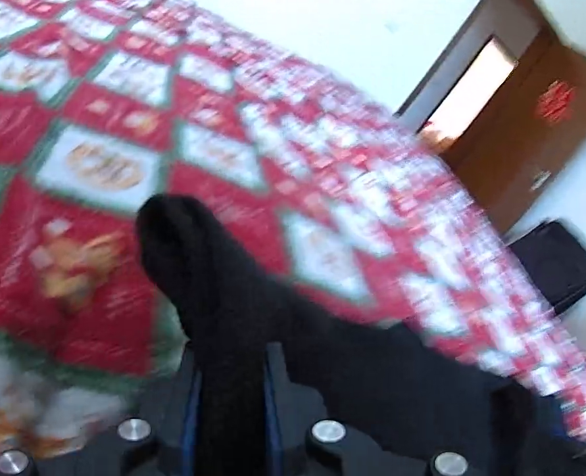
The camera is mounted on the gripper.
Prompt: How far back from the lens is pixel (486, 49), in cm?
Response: about 413.5 centimeters

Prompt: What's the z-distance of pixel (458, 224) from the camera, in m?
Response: about 0.871 meters

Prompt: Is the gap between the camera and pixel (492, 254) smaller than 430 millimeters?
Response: no

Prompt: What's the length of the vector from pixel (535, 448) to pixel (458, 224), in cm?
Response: about 64.4 centimeters

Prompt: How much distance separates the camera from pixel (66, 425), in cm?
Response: about 13.0 centimeters

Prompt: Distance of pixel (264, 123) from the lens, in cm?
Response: about 53.1 centimeters

